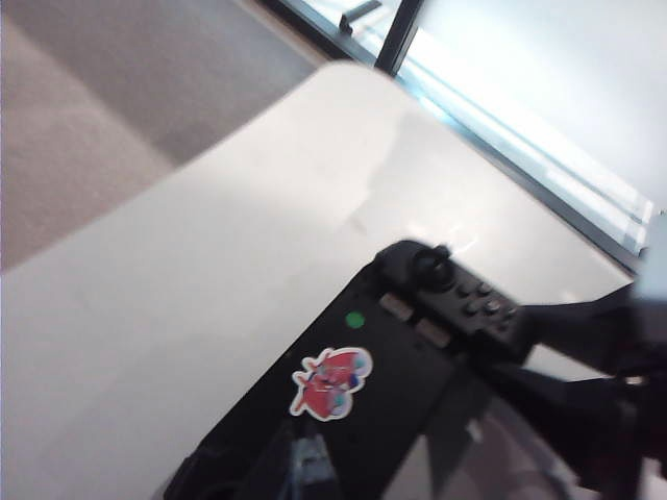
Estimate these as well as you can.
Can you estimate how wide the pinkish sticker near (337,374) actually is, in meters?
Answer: 0.039
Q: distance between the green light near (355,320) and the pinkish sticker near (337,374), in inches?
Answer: 1.4
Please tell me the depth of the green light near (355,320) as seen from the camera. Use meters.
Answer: 0.282
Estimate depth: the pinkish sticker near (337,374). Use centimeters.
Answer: 26.0
